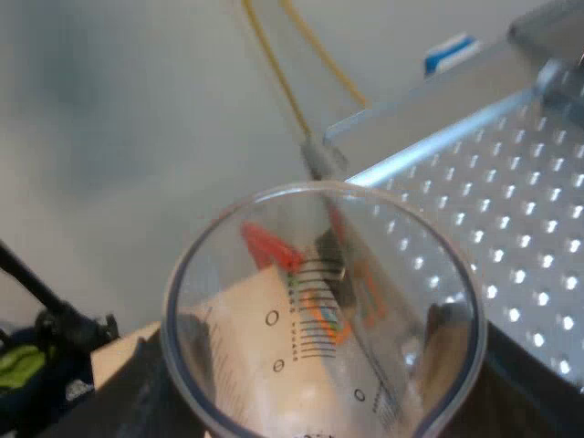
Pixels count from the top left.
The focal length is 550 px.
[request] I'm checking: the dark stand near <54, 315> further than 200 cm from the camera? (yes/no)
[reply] No
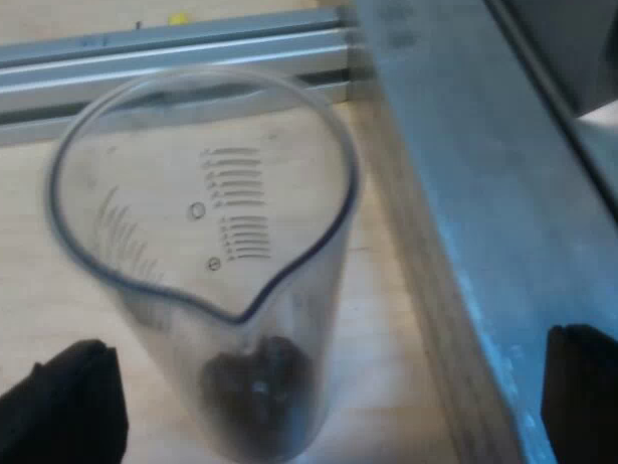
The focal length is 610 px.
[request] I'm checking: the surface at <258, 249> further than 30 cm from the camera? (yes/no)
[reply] No
